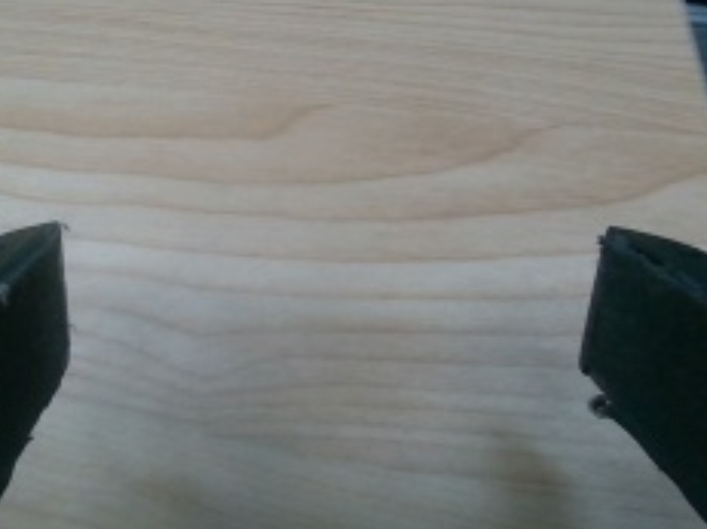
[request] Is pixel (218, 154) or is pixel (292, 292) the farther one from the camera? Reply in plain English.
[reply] Given pixel (218, 154) and pixel (292, 292), the farther one from the lens is pixel (218, 154).
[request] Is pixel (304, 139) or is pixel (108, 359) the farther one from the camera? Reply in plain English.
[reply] Given pixel (304, 139) and pixel (108, 359), the farther one from the lens is pixel (304, 139).
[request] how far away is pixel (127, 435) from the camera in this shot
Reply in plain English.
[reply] Pixel (127, 435) is at a depth of 116mm.
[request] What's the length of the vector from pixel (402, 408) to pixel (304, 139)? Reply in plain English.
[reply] Going straight from pixel (402, 408) to pixel (304, 139) covers 70mm.
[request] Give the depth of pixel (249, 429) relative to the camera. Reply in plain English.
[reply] From the lens, pixel (249, 429) is about 117mm away.
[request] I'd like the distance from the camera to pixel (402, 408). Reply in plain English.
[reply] The range from the camera to pixel (402, 408) is 122mm.
